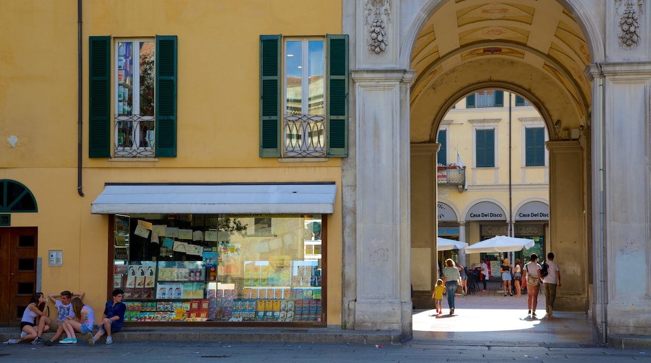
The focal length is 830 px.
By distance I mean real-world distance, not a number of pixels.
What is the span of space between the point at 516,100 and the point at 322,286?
28526 millimetres

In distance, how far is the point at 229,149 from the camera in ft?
54.1

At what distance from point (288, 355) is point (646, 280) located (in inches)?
264

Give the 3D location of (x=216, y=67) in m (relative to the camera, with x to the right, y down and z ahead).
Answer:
(-2.18, -2.27, 16.59)

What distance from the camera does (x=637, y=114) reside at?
1538cm

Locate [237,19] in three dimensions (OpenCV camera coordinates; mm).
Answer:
(-1755, -3228, 16594)

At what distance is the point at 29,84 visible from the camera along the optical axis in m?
16.9

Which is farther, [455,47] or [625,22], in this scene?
[455,47]

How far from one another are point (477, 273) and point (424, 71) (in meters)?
17.3

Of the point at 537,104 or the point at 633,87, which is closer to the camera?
the point at 633,87

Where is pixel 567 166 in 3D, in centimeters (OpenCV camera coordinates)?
(684, -42, 2350)

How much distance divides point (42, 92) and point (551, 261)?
42.0 ft

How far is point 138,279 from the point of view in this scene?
16.7m

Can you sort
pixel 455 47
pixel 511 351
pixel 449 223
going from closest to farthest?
pixel 511 351 → pixel 455 47 → pixel 449 223

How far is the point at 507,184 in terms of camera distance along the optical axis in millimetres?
42375

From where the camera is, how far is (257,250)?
16.5 metres

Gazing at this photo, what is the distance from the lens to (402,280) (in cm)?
1584

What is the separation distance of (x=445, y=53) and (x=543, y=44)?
2487 mm

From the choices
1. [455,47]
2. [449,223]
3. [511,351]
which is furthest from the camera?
[449,223]

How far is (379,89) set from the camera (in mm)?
16062

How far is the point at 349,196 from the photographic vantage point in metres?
16.1

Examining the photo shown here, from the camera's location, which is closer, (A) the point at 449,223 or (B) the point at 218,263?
(B) the point at 218,263

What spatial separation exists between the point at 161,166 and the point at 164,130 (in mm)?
716
